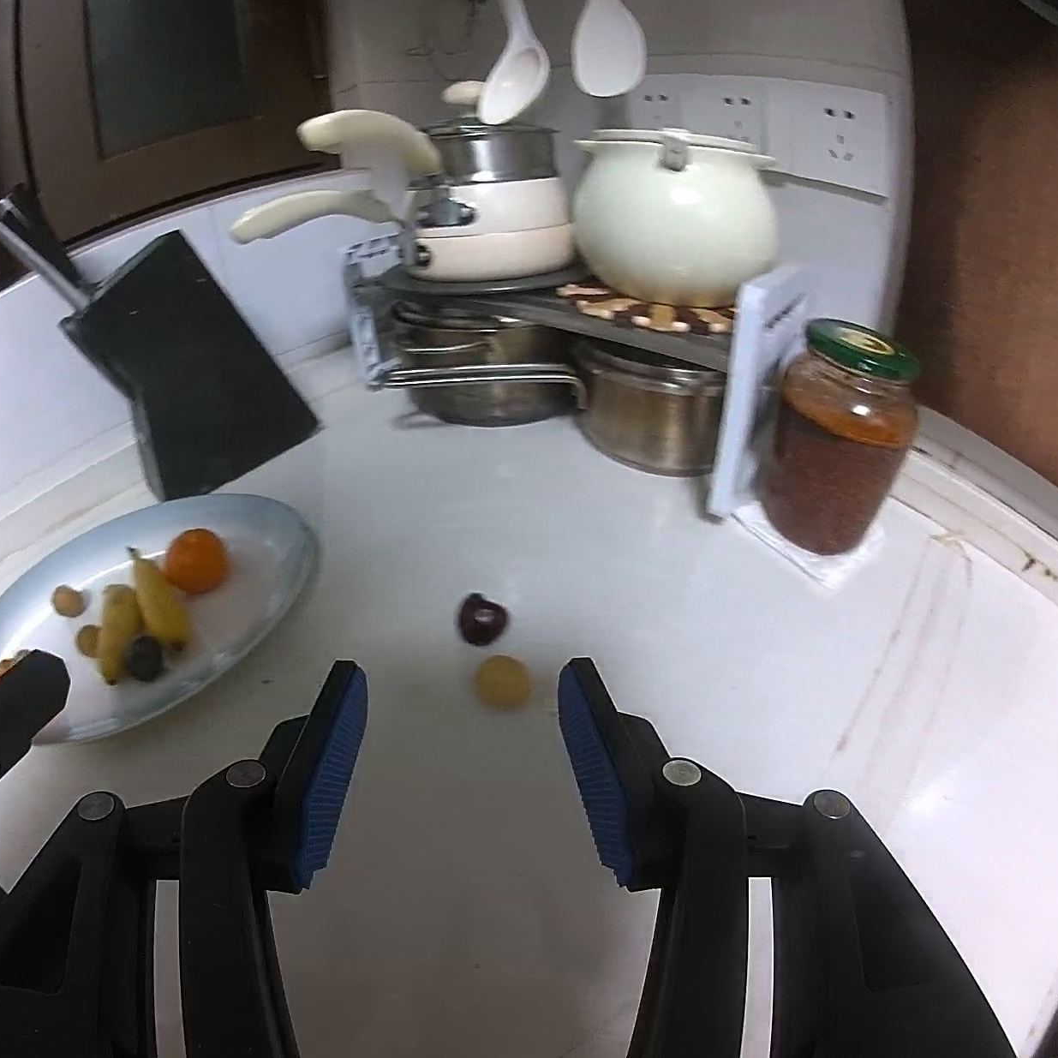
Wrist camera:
[request] Hey, how wide's the small round yellow fruit?
[reply] The real-world width of the small round yellow fruit is close to 3 centimeters.
[request] Estimate the real-world distance between the dark purple plum near (481, 619) and the small round yellow fruit near (501, 682).
[reply] The small round yellow fruit lies at a distance from the dark purple plum of about 4 centimeters.
[request] Can you tell how far the small round yellow fruit is from the camera?
[reply] As far as I can tell, the small round yellow fruit is 25 centimeters from the camera.
[request] Which is farther away in this picture, the white counter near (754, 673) or the pale blue oval plate?
[reply] When the white counter and the pale blue oval plate are compared by camera distance, the farther is the pale blue oval plate.
